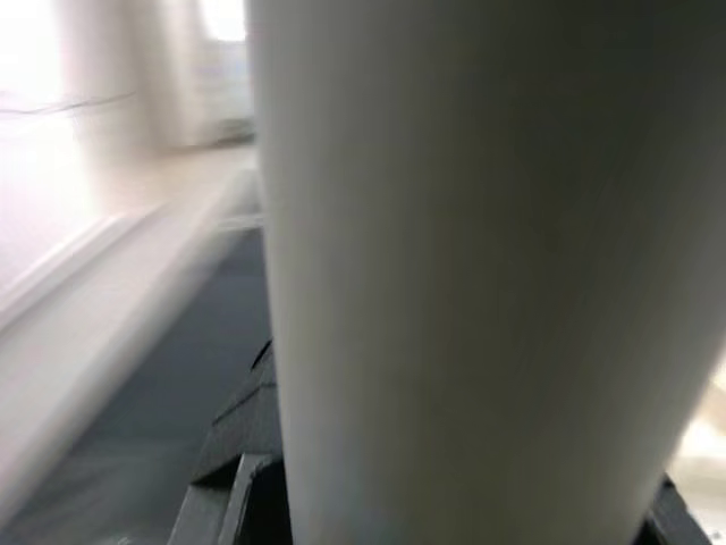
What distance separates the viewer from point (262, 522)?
0.206 feet

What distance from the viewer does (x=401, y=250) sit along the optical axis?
48 millimetres

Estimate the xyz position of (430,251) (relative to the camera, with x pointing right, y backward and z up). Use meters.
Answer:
(0.007, -0.047, 0.002)

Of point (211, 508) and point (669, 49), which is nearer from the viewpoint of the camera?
point (669, 49)

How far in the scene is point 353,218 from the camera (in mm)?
49

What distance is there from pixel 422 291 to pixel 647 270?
0.075ft

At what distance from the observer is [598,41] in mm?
39

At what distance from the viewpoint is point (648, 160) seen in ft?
0.14

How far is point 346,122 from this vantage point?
4.6 centimetres

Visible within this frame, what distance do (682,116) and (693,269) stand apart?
0.053 ft

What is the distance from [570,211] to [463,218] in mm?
10

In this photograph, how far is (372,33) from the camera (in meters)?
0.04

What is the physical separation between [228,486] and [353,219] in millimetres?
43

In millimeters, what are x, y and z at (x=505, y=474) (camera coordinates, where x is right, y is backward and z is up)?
(17, -55, -25)

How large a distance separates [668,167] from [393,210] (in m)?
0.03

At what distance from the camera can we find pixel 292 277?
5.7cm

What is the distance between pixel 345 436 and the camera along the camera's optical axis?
5.9 cm

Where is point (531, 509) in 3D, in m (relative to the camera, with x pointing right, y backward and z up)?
(0.021, -0.057, -0.030)
